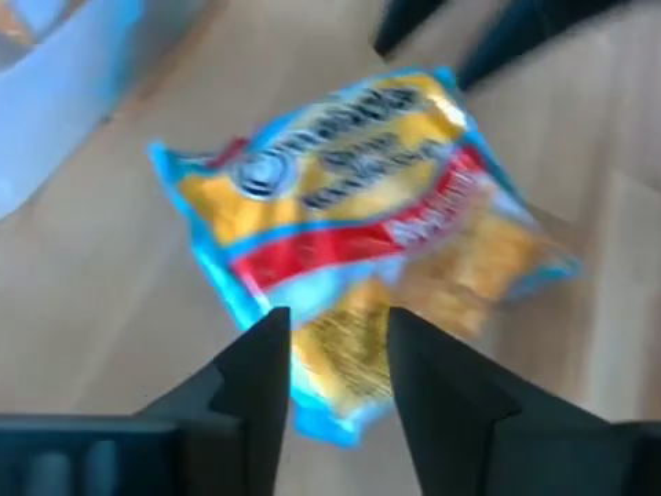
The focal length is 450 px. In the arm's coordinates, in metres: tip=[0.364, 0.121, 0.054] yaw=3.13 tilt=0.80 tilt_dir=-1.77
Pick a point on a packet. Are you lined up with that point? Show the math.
Packet: pixel (357, 207)
Where the gripper would land, going straight down: (317, 356)
Error right in the picture ≈ 0.013 m
Error up in the picture ≈ 0.050 m
Picture right, in the arm's axes = (cos(yaw), sin(yaw)) = (cos(3.13), sin(3.13)) = (-1.000, 0.012)
Picture up, in the arm's axes = (-sin(yaw), cos(yaw)) = (-0.012, -1.000)
Move = error right * picture right + error up * picture up = 0.013 * (-1.000, 0.012) + 0.050 * (-0.012, -1.000) = (-0.014, -0.050) m
Goal = tip + move = (0.364, 0.121) + (-0.014, -0.050) = (0.350, 0.071) m
Length of the move = sqrt((-0.014)^2 + (-0.050)^2) = 0.052 m
Lined up (within 0.02 m)? 0.052 >= 0.02, so no
